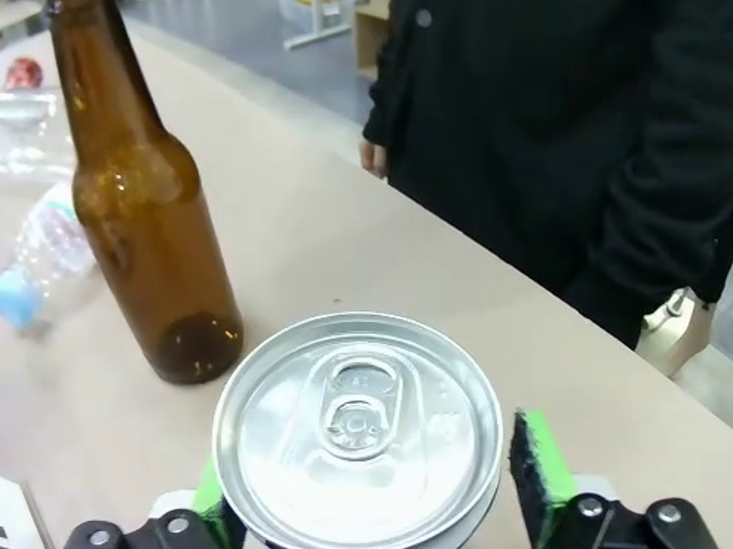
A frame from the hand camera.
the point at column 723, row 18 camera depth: 26 centimetres.
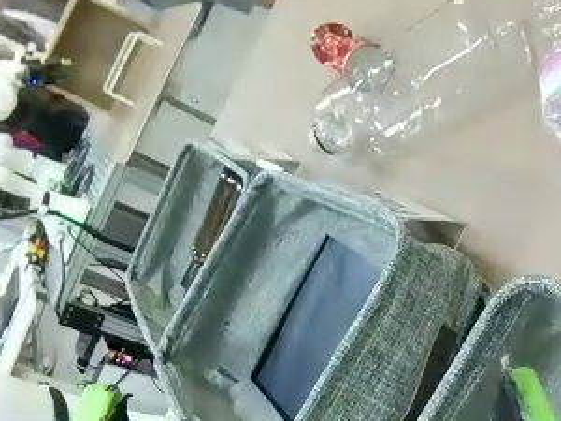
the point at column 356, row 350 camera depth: 40 centimetres.
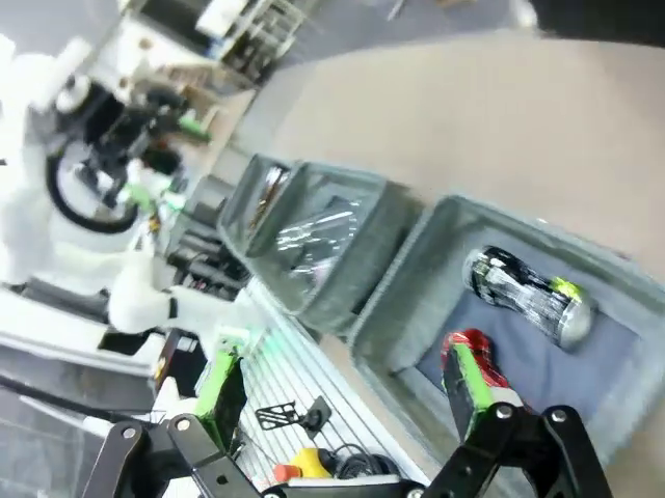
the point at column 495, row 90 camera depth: 49 centimetres.
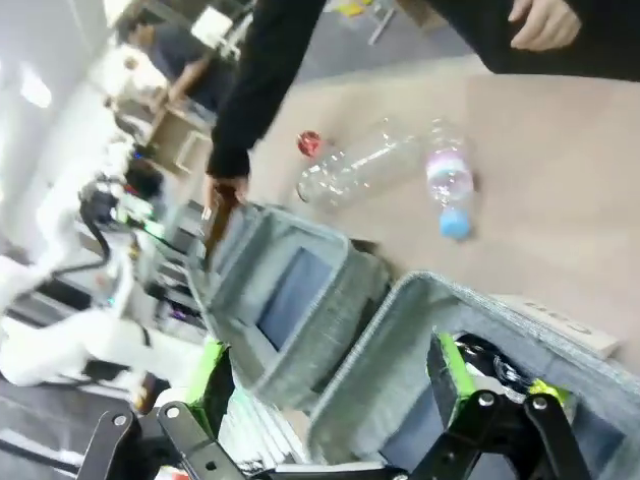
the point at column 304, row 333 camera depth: 39 centimetres.
